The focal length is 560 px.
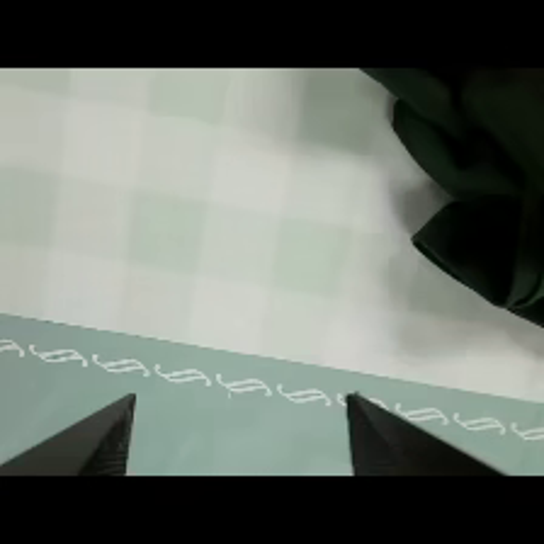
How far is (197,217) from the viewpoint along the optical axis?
31.2cm

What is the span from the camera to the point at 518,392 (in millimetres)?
339

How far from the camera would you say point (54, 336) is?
1.069ft

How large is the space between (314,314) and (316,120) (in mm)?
108

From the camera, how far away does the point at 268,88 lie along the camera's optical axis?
29.6 cm

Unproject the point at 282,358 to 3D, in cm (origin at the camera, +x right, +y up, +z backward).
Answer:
(2.8, -3.3, -33.1)

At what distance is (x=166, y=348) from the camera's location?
329 millimetres

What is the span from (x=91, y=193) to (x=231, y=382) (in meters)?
0.136

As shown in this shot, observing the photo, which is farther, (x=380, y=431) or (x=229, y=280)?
(x=229, y=280)

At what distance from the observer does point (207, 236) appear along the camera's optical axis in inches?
12.40

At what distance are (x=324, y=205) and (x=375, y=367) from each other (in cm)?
10.2

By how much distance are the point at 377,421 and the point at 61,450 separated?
0.091 m

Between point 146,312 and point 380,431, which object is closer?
point 380,431

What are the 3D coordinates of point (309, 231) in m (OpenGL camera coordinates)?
(0.042, 0.040, -0.315)

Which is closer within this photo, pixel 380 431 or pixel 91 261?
pixel 380 431

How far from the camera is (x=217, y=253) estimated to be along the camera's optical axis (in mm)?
317

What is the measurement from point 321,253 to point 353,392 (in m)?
0.087

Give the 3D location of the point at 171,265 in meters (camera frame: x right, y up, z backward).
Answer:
(-0.037, 0.021, -0.318)

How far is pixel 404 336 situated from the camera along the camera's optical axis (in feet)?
1.080

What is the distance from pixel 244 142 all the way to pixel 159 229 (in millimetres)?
67

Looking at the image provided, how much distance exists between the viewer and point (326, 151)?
30.5 cm
